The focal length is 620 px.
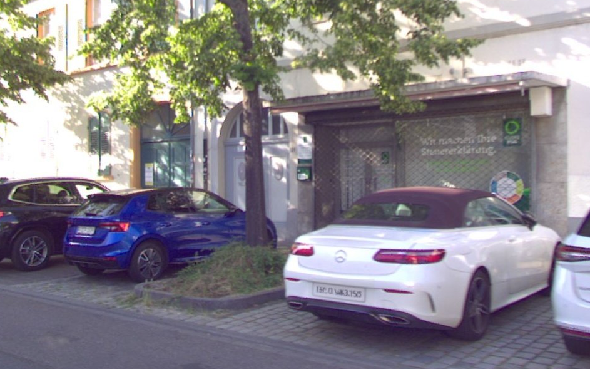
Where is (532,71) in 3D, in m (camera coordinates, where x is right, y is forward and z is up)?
(4.32, 11.69, 2.01)

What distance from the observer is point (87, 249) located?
934cm

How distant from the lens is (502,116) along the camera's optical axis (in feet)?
42.1

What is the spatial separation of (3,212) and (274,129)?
944cm

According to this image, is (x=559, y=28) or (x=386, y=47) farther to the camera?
(x=559, y=28)

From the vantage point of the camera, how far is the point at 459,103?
40.3 ft

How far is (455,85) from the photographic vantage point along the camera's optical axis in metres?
11.0

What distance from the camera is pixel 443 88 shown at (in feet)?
36.6

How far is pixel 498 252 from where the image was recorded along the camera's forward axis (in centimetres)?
634

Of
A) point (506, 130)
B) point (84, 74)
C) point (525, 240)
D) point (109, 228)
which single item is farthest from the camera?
point (84, 74)

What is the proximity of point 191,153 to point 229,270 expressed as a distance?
9.27 meters

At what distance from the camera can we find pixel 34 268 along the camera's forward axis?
1094cm

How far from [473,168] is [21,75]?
1183 centimetres

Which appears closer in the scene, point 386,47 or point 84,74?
point 386,47

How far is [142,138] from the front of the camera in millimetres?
19194

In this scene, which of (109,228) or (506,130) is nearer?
(109,228)

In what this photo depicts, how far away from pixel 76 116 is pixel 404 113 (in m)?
13.6

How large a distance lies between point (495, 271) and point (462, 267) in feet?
2.26

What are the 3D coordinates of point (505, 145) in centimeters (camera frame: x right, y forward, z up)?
(407, 1242, 75)

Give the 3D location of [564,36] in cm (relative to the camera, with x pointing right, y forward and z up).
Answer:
(475, 1136, 255)

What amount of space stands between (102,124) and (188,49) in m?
9.80

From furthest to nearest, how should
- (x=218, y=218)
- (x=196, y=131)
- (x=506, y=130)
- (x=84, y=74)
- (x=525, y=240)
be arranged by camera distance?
(x=84, y=74)
(x=196, y=131)
(x=506, y=130)
(x=218, y=218)
(x=525, y=240)

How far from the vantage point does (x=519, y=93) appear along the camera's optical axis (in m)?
11.8
